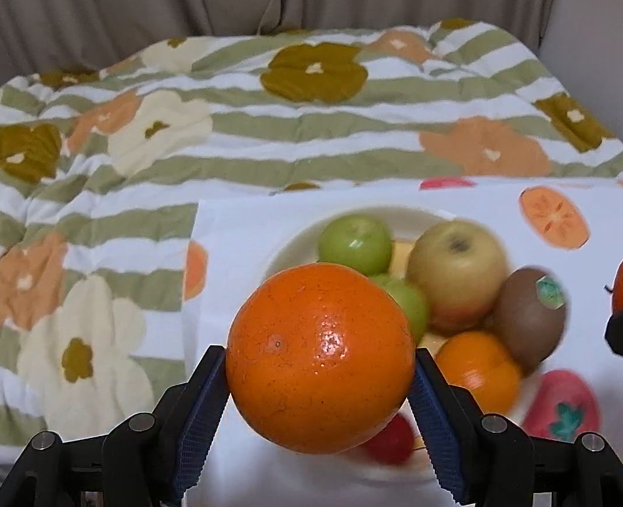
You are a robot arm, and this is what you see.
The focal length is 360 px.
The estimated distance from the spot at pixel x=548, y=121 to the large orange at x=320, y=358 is 0.87 m.
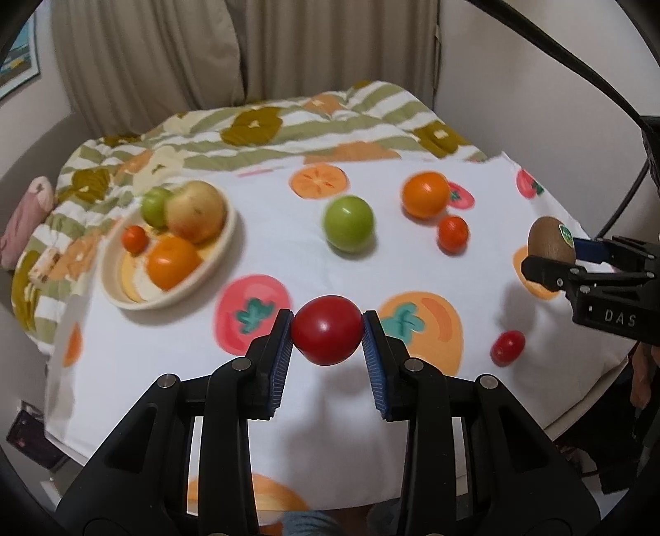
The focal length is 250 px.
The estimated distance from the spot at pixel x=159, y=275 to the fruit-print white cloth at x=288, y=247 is 0.14 m.
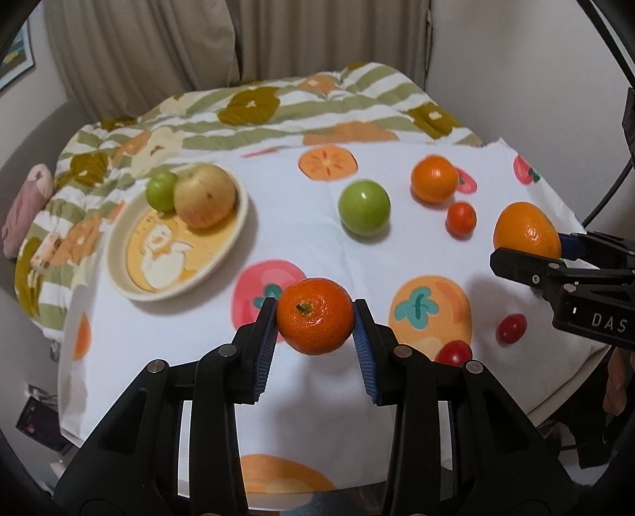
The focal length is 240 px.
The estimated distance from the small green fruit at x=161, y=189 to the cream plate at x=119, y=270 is 0.11 m.
